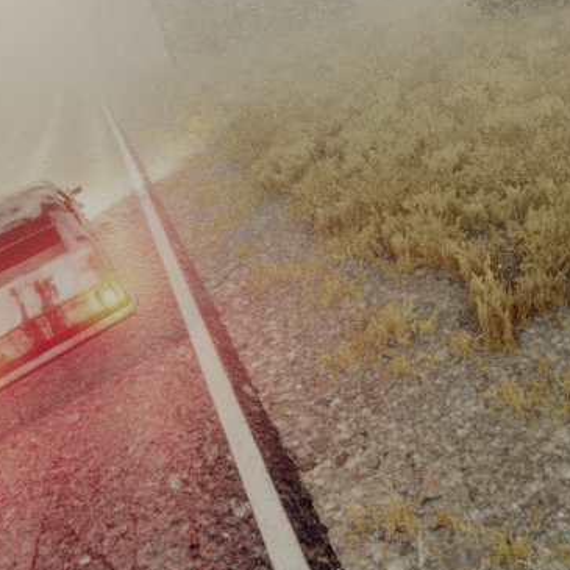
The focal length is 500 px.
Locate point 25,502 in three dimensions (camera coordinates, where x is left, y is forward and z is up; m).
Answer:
(1.85, 3.88, -1.50)

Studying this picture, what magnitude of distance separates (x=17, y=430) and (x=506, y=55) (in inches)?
400

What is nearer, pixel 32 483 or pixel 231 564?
pixel 231 564

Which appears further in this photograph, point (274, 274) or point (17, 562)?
point (274, 274)

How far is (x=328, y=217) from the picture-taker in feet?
19.7

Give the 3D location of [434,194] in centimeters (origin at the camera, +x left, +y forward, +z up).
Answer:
(-160, 522, 99)

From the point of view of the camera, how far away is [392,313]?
167 inches

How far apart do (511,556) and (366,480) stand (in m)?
0.87

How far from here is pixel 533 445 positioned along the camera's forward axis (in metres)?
3.16

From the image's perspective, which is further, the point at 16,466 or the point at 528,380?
the point at 16,466

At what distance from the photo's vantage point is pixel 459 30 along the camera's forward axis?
12.1 meters

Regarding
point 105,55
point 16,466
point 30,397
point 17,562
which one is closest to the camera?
point 17,562

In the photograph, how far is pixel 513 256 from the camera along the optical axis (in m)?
4.57

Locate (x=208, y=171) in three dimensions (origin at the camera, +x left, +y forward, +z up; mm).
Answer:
(1530, 9764, 2327)

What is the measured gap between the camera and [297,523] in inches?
124

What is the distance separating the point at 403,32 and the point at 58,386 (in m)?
13.3

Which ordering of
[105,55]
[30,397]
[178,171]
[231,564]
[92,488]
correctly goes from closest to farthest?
[231,564], [92,488], [30,397], [178,171], [105,55]

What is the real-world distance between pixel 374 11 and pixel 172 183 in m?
16.4

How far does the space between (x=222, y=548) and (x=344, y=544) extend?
0.70m

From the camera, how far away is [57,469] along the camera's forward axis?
13.3ft

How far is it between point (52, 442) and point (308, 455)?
216cm

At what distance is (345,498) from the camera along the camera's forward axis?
328 centimetres
